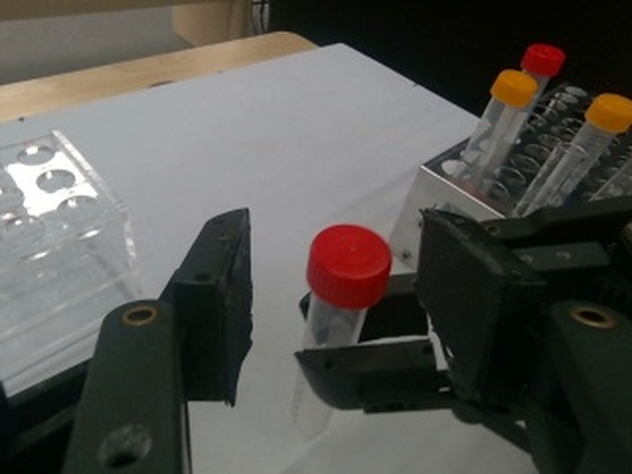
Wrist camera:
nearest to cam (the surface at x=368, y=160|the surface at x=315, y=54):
The surface at x=368, y=160
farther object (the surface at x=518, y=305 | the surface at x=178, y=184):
The surface at x=178, y=184
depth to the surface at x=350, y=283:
11 centimetres
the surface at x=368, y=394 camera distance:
12 centimetres
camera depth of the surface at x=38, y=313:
20 centimetres
